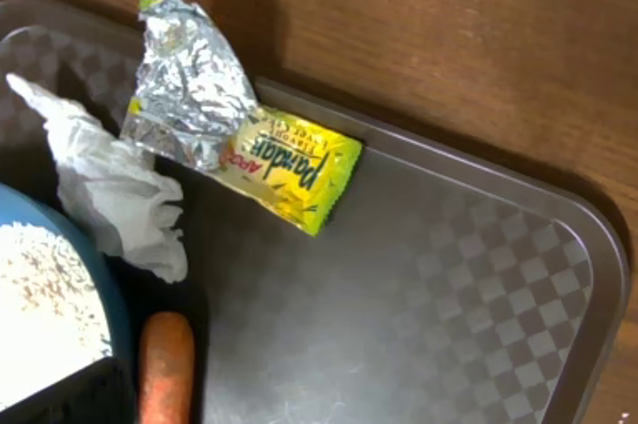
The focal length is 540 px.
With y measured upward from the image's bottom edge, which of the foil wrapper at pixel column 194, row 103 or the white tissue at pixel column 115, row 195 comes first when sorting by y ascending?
the white tissue
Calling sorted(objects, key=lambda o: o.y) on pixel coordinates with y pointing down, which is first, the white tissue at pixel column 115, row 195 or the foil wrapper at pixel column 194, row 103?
the foil wrapper
